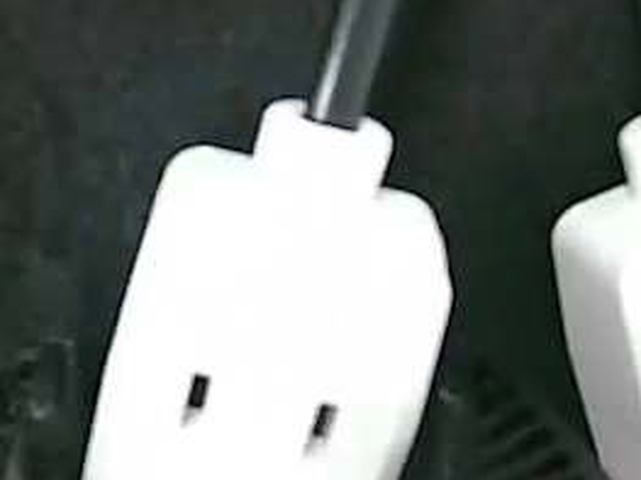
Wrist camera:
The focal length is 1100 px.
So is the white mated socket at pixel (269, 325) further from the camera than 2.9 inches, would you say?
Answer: yes
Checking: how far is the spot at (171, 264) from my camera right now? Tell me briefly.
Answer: That's 3.9 inches.
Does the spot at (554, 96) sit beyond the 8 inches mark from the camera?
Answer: no
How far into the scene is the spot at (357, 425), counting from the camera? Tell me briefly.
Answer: That's 4.1 inches.
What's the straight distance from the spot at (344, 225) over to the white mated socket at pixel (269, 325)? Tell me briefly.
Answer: Around 0.4 inches.
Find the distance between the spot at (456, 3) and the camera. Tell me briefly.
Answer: Depth: 4.6 inches.
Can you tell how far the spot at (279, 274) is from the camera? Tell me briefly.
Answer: About 4.0 inches.
